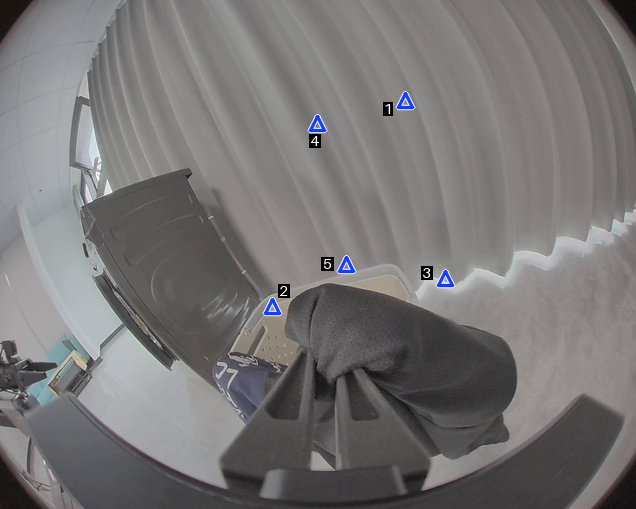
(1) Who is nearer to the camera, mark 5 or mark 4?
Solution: mark 4
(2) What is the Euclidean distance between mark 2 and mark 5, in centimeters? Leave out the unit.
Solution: 38.9
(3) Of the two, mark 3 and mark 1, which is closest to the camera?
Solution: mark 1
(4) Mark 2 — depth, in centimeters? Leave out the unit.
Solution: 50.2
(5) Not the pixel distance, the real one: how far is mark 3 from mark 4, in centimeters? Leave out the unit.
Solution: 74.6
